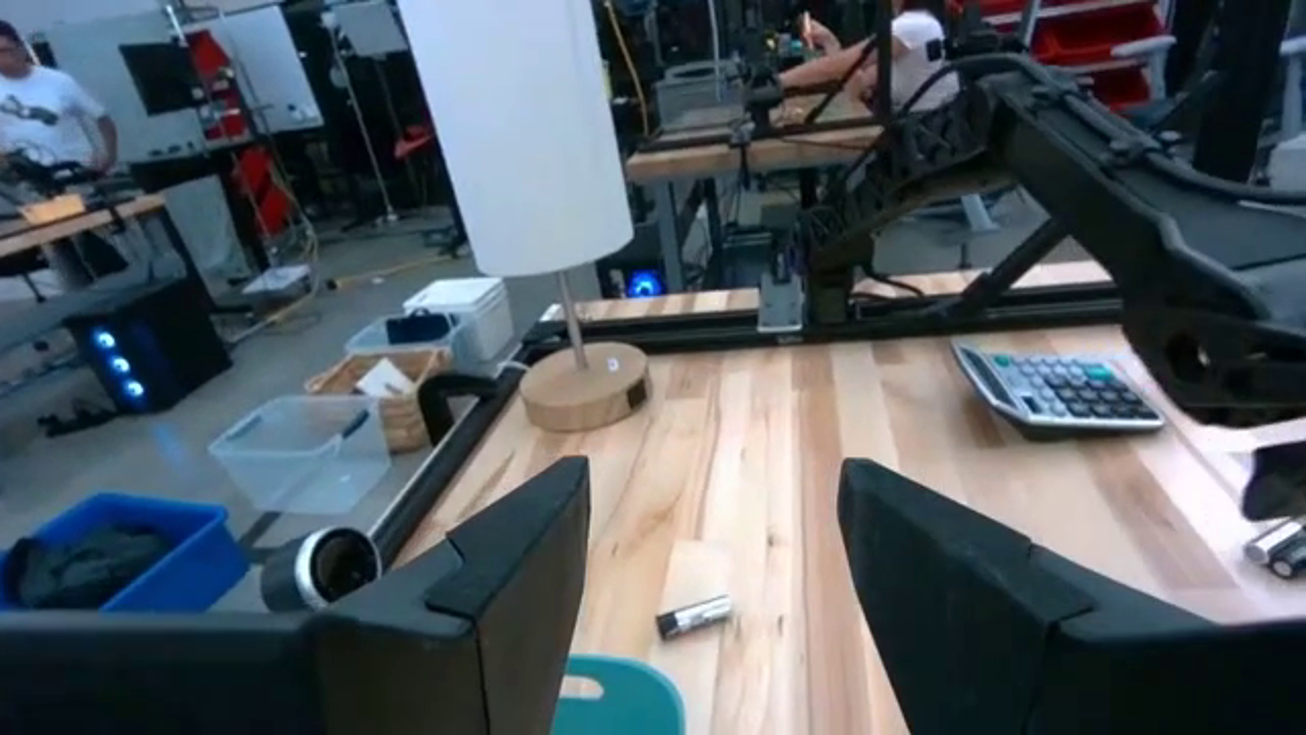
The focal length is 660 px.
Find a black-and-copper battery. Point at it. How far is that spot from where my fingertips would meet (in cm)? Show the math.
Where the fingertips would meet: at (720, 491), depth ≈ 11.0 cm
Black-and-copper battery: at (682, 621), depth ≈ 42.7 cm
Ahead = object depth - fingertip depth = 42.7 - 11.0 = 31.7 cm
Right of the fingertips ≈ 0.5 cm
Down from the fingertips ≈ 14.0 cm
Distance = sqrt(ahead^2 + right^2 + down^2) = sqrt(31.7^2 + 0.5^2 + 14.0^2) = 34.7 cm
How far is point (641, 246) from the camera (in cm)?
252.6
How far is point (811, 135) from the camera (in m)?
1.962
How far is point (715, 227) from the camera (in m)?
3.178
